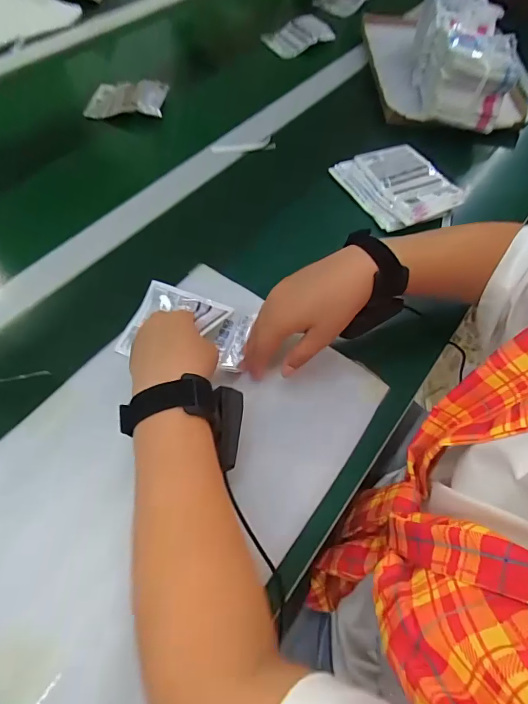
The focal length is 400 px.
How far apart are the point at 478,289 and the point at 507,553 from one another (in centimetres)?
27.9

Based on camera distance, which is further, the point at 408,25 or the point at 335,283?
the point at 408,25

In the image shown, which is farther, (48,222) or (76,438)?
(48,222)

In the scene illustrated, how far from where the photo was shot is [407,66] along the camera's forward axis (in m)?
0.793

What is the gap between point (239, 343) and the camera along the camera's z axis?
445 mm

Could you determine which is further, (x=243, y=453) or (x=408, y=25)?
(x=408, y=25)

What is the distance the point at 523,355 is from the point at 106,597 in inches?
16.07

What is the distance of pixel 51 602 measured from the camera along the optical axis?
1.120 feet

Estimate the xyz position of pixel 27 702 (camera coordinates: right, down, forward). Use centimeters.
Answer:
(-17.4, 25.8, 29.1)

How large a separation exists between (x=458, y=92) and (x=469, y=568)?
66.1 cm

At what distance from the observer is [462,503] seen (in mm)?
282

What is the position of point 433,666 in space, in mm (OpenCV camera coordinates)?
(88, 164, 207)

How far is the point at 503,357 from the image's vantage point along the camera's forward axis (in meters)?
0.320

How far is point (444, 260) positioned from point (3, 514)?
0.486m

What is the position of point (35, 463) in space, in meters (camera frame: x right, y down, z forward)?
(-0.218, 0.107, 0.380)

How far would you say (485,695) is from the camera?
18.1 cm

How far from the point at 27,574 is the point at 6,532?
0.041 metres

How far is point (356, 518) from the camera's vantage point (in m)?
0.397

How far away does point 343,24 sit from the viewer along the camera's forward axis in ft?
2.964

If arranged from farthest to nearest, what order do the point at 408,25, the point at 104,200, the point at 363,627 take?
the point at 104,200, the point at 408,25, the point at 363,627

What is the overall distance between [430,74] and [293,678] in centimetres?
81.1

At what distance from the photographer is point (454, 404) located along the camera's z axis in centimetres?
35.1

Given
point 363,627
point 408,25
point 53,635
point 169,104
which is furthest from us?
point 408,25
